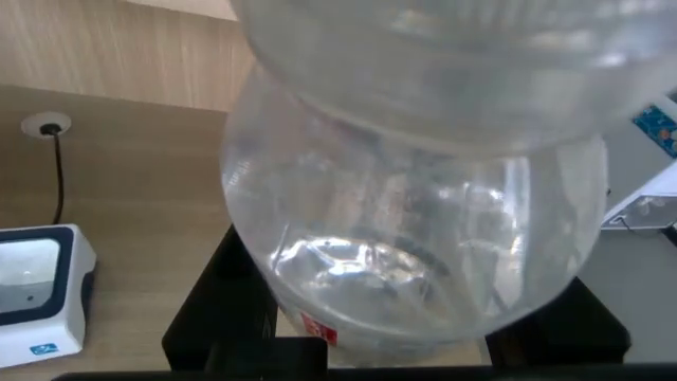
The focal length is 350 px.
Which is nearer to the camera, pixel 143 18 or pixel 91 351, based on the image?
pixel 91 351

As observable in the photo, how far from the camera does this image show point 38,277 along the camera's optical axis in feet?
1.016

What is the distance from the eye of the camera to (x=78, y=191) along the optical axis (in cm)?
43.6

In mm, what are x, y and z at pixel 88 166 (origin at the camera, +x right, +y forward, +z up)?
(-338, 466, 29)

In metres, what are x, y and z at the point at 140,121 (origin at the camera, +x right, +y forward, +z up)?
(-0.315, 0.551, 0.108)

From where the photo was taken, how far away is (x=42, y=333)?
0.287 m

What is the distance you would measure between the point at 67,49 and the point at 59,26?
1.26 inches

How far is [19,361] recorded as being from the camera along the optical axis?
297mm

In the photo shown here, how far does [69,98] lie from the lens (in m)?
0.542

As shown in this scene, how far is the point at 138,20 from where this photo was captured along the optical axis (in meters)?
0.471

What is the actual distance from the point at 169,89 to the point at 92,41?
11.5 centimetres

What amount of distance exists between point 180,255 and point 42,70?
0.378 metres

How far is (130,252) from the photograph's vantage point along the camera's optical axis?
0.404 metres

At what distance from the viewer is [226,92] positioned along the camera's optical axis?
0.564 m

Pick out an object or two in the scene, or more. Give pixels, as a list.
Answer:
- clear bottle [424,243]

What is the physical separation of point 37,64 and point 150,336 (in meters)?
0.454

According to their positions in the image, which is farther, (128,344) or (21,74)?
(21,74)
